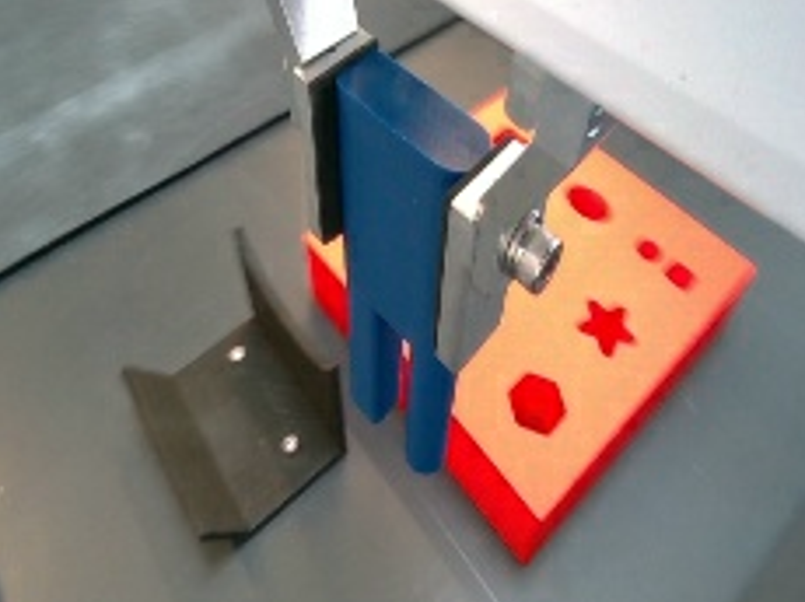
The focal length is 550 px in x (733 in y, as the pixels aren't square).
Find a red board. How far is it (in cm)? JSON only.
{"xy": [568, 372], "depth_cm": 34.3}
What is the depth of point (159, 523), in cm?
36.0
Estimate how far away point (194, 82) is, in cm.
52.4
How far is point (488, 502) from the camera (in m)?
0.34
